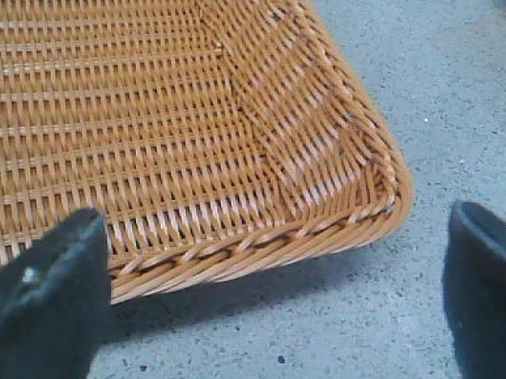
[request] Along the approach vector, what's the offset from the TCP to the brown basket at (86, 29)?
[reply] about 27.7 centimeters
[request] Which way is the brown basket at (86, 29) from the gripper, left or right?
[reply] left
